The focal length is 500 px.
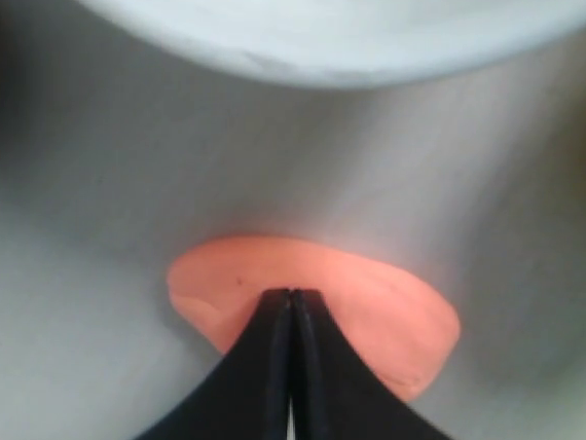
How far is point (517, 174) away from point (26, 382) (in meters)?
0.134

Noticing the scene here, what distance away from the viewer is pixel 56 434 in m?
0.139

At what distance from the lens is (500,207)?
120mm

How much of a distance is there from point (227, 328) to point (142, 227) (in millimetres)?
32

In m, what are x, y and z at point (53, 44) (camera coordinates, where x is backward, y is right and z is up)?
(-0.115, -0.055, 0.040)

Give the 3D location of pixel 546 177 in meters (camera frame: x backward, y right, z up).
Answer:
(-0.117, 0.058, 0.010)

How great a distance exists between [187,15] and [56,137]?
0.244 ft

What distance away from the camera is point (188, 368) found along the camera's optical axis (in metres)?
0.133

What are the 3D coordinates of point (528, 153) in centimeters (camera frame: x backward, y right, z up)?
(-11.6, 5.4, 1.5)

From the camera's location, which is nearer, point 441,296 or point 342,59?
point 342,59

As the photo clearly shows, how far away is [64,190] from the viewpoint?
0.123 meters

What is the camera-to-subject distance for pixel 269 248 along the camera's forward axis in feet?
0.388

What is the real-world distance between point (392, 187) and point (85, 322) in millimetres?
84

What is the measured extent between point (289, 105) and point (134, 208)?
0.149ft

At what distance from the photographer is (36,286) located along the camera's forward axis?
130mm

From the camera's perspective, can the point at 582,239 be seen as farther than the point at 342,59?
Yes

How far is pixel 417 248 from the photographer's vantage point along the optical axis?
0.123m

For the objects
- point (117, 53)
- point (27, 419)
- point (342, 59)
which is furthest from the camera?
point (27, 419)

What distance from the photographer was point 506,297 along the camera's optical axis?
0.125m

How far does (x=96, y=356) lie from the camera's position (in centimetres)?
13.4

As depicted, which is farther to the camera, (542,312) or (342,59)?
(542,312)

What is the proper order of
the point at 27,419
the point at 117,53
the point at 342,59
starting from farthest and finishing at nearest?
the point at 27,419 > the point at 117,53 > the point at 342,59

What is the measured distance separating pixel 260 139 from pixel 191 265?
0.034 metres
